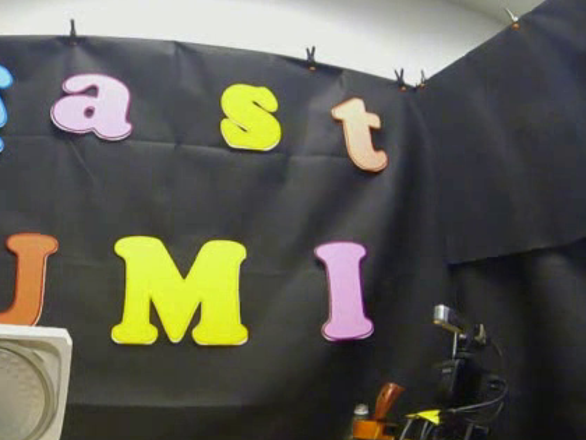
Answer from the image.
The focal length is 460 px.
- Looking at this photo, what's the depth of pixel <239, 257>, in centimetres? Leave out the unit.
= 116.5
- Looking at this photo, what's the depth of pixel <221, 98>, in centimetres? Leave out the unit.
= 128.0
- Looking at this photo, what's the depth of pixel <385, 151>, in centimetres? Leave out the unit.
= 148.3
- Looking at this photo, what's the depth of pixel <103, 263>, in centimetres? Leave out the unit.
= 99.6
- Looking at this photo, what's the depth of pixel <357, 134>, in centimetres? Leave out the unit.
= 144.8
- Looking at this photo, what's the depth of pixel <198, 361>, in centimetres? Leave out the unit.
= 102.7
